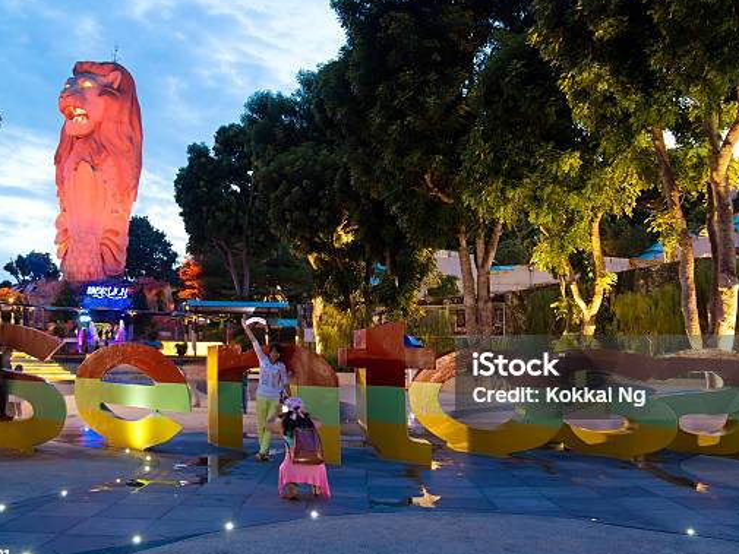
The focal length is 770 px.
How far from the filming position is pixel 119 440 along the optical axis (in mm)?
11726

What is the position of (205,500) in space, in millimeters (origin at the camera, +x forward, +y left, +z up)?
(8056, 1708, -2333)

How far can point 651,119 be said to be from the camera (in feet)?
42.5

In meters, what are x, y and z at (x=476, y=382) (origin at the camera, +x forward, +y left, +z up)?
(22.45, -3.11, -3.07)

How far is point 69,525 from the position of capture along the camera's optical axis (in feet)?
22.3

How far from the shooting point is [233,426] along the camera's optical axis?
39.1 feet

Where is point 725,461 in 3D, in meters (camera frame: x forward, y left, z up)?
(10.99, -5.08, -2.63)

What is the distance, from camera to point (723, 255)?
13.1 meters

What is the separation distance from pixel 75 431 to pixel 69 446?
2.07m

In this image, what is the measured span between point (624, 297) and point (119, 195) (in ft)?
134

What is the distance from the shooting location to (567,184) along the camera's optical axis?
15663 millimetres

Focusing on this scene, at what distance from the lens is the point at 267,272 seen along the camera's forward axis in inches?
2197

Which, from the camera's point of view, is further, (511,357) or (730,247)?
(511,357)

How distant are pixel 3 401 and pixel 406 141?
1115cm

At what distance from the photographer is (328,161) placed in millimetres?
28187

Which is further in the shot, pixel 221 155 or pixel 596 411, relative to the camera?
pixel 221 155

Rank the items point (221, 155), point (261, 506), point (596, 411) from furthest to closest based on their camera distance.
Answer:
point (221, 155) > point (596, 411) > point (261, 506)

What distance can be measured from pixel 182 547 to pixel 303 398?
493cm

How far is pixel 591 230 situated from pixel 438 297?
1047 inches

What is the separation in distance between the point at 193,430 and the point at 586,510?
8.84 m

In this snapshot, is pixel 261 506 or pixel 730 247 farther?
pixel 730 247

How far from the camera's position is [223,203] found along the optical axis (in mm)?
49193

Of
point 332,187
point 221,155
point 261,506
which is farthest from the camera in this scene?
point 221,155
